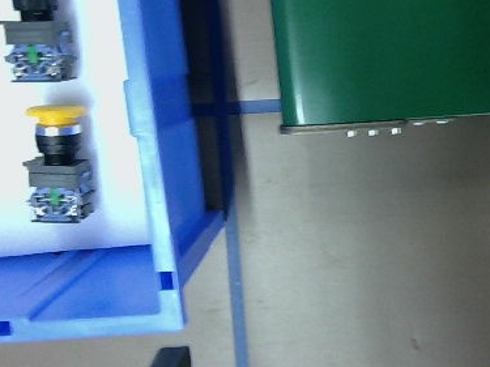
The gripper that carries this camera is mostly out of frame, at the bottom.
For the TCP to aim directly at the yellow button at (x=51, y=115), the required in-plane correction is 201 millimetres to the left and 47 millimetres up.
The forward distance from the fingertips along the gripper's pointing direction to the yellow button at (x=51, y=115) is 243 millimetres.
